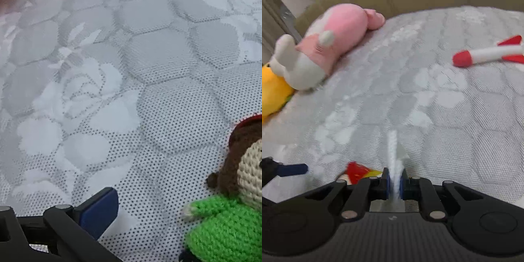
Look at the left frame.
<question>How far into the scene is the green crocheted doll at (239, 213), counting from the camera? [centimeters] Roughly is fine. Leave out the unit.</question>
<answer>14</answer>
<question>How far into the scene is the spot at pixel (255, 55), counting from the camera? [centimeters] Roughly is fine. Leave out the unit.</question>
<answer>25</answer>
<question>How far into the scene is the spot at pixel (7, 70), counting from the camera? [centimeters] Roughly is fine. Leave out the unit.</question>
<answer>30</answer>
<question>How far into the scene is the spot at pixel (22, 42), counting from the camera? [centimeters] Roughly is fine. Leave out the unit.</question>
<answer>32</answer>
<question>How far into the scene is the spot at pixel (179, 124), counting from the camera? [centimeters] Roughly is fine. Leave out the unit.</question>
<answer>23</answer>
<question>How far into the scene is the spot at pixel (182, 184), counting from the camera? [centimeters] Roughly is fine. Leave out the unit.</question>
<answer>21</answer>
